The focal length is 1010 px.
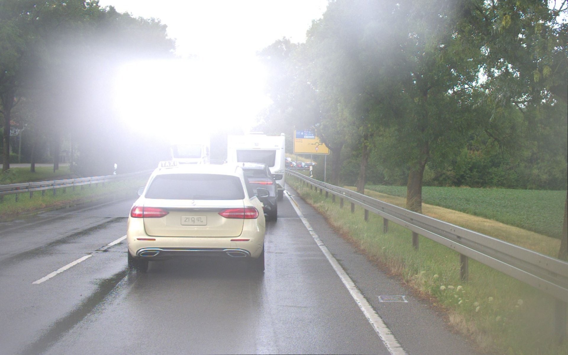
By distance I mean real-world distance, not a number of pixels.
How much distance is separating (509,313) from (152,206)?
495 centimetres

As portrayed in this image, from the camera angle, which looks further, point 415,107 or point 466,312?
point 415,107

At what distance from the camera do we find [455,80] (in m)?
32.7

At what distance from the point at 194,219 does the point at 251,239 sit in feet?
2.50

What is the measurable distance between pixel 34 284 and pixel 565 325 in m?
6.30

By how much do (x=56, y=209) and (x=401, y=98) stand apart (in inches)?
509

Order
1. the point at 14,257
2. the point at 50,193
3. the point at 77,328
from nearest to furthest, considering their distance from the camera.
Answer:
1. the point at 77,328
2. the point at 14,257
3. the point at 50,193

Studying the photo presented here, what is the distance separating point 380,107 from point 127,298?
81.8ft

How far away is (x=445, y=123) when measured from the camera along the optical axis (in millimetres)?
33951

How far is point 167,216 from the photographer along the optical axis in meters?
12.7

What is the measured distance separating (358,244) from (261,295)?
6.14 metres

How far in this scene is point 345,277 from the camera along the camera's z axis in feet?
43.2

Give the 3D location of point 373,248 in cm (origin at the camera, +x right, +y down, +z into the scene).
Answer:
(155, 124, 1712)

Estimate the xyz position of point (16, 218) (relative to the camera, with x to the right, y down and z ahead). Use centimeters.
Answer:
(-714, 120, 2723)

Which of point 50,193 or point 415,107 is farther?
point 50,193

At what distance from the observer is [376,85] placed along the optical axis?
36.6 metres

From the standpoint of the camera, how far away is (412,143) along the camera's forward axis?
34.2 metres

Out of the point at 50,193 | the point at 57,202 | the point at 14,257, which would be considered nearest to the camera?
the point at 14,257

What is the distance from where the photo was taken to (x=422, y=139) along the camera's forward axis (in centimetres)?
3418

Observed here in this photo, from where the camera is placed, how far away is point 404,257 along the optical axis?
1473cm

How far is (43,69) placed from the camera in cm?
5703

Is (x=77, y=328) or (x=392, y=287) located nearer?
(x=77, y=328)

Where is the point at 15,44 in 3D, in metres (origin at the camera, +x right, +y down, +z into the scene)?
(-11.76, -5.66, 44.78)
